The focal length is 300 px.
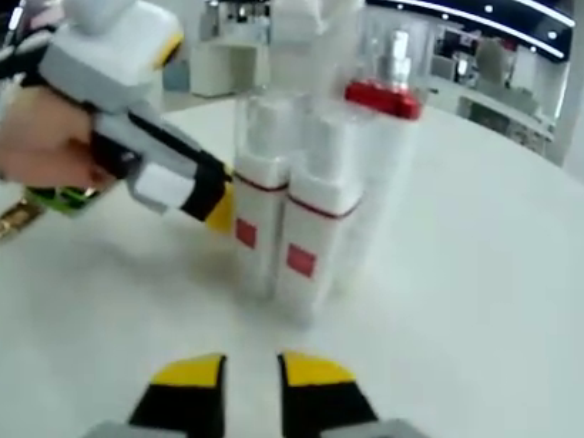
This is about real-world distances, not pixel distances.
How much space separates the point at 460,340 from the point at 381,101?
0.159 m

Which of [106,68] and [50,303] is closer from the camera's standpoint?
[106,68]

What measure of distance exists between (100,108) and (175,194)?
0.065 meters

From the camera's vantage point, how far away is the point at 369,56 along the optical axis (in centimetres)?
12.5

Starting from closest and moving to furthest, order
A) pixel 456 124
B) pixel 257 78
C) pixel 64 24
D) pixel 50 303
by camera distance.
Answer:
pixel 64 24
pixel 50 303
pixel 456 124
pixel 257 78

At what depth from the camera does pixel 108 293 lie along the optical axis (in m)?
0.164

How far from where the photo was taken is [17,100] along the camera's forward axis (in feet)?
0.339

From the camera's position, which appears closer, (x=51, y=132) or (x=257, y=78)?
(x=51, y=132)

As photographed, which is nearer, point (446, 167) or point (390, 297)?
point (390, 297)

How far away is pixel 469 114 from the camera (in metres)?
2.129

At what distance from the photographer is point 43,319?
0.440 ft

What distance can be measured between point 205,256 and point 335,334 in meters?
0.106

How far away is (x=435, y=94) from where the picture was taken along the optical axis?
185.3cm

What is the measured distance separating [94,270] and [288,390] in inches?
6.73

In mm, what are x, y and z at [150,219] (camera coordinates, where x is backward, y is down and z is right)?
(-233, 0, -120)

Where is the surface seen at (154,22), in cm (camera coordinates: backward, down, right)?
(-12.1, -10.7, -6.9)

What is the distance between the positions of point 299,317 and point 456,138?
0.601 m

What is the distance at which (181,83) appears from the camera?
3.409 m

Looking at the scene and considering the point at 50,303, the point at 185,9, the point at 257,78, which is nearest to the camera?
the point at 50,303

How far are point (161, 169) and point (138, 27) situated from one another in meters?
0.081

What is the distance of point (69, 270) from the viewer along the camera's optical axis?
17.2 centimetres

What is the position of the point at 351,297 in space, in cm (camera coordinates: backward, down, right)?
(-19.2, 5.2, 4.0)

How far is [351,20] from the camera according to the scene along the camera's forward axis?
122 millimetres
